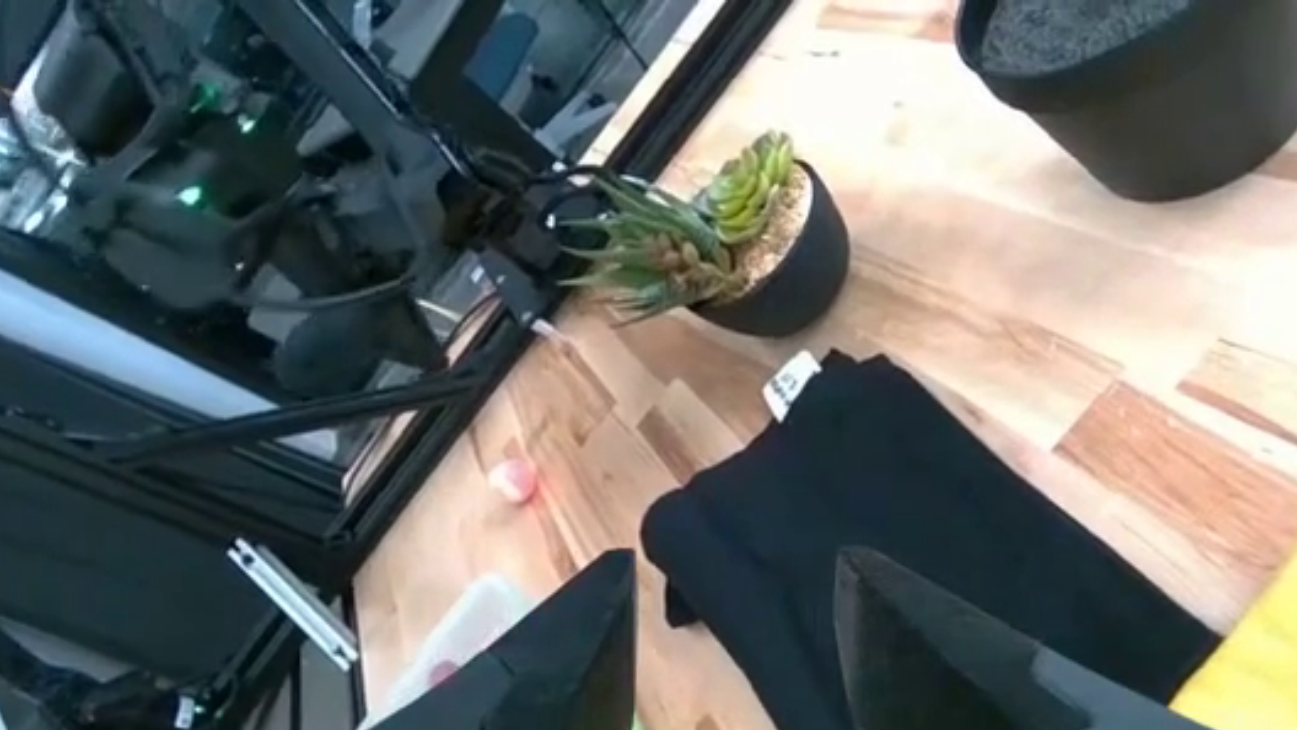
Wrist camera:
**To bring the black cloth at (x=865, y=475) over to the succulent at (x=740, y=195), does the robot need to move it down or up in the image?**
Up

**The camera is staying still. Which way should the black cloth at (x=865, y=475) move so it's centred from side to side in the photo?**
Left

